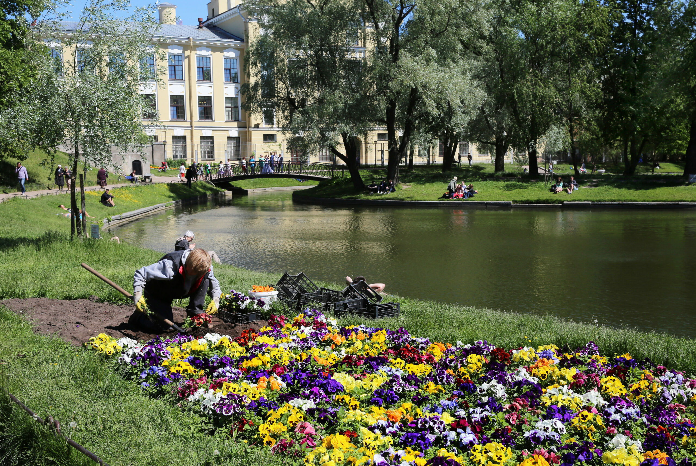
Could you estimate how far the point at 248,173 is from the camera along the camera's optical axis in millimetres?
49875

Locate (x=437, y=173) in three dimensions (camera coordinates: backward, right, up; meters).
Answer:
(-44.25, 6.72, 4.50)

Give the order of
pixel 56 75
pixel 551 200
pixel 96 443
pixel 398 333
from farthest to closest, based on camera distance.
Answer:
pixel 551 200, pixel 56 75, pixel 398 333, pixel 96 443

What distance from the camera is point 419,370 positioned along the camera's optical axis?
6.07m

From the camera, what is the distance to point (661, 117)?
128ft

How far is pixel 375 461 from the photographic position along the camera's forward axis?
13.5 feet

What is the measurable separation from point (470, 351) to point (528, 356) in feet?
2.10

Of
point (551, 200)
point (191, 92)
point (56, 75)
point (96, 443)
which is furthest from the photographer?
point (191, 92)

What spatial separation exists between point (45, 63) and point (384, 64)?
74.6ft

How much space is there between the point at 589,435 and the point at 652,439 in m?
0.46

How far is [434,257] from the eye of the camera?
16.4m

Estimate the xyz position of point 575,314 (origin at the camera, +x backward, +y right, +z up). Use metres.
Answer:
(-10.34, 4.01, -1.44)

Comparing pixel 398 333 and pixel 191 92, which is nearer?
pixel 398 333

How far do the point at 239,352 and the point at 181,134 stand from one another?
59.9m

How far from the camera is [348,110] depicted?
3391 cm

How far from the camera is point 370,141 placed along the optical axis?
69.9 m

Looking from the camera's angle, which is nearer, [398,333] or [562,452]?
[562,452]

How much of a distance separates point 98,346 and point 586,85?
38.0 meters

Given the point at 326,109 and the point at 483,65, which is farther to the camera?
the point at 483,65

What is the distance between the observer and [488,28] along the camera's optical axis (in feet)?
122

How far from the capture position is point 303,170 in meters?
47.8

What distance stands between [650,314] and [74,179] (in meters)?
13.6

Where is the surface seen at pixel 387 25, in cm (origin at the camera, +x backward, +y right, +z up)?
(-3516, 233, 1240)
